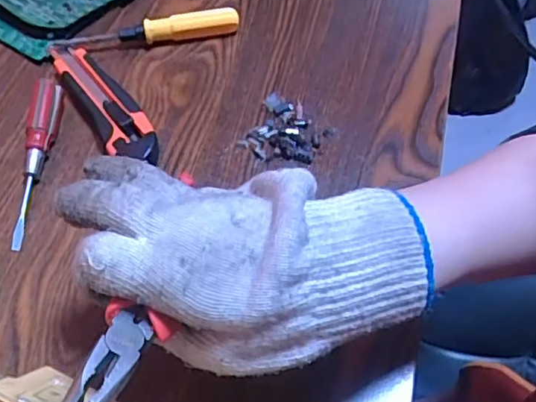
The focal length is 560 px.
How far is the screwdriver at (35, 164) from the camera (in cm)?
43.3
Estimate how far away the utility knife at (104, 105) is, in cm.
46.4
